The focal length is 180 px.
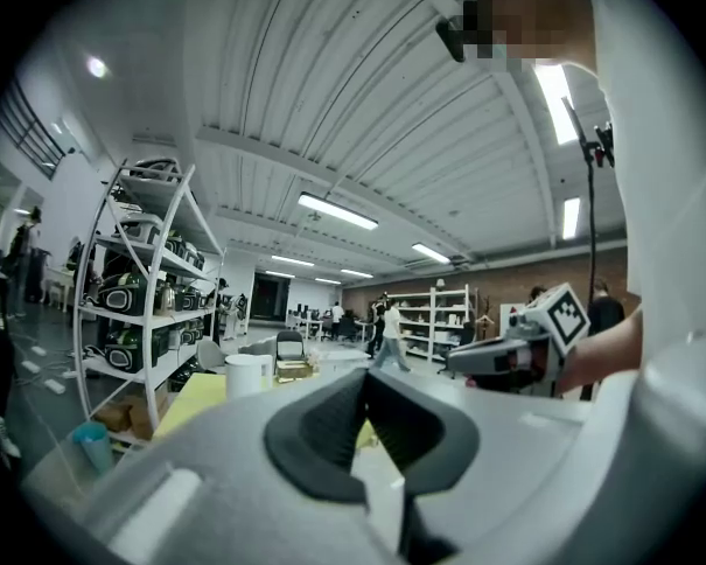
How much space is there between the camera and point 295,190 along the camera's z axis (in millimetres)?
2421

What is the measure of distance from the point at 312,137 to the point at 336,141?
0.259m

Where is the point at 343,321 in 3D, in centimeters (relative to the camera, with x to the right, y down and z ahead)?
(-29.0, 121.0, 534.5)

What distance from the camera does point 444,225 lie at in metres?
2.909

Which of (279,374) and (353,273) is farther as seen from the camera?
(353,273)

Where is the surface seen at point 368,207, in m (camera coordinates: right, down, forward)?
(0.240, -1.219, 2.701)

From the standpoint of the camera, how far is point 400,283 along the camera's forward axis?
17.671 feet

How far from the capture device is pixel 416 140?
141.5 centimetres

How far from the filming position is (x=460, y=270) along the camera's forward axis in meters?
4.091

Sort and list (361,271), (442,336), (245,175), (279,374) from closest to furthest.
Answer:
(279,374), (245,175), (442,336), (361,271)

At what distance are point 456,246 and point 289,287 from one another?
4.878 m

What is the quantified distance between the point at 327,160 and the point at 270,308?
5070 mm

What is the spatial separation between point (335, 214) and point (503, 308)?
364.5 centimetres

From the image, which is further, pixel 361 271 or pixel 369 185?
pixel 361 271

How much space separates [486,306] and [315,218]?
13.601 feet

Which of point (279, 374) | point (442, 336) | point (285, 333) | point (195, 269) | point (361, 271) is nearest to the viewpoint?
point (279, 374)

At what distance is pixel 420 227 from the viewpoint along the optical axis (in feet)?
8.924

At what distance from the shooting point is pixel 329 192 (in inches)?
80.58

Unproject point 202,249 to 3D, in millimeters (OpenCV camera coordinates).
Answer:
(-2165, -475, 2081)

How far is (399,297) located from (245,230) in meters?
4.668

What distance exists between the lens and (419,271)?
4.883 metres

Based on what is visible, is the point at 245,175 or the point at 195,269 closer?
the point at 195,269

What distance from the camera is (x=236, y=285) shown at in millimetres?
4968
